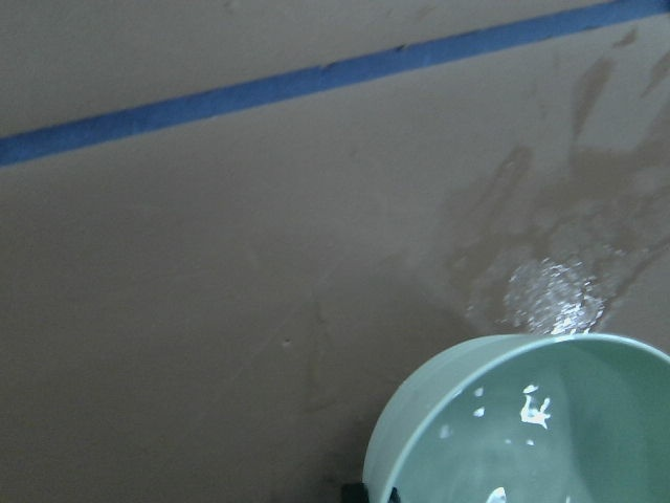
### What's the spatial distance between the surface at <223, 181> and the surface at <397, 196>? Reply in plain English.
Going straight from the surface at <223, 181> to the surface at <397, 196> covers 66 millimetres.

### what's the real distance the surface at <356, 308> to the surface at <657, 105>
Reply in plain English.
The surface at <356, 308> and the surface at <657, 105> are 158 millimetres apart.

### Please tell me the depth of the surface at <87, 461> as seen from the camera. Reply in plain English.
The scene depth at the surface at <87, 461> is 176 millimetres.

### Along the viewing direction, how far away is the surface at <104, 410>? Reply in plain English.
Seen from the camera, the surface at <104, 410> lies at a depth of 176 millimetres.

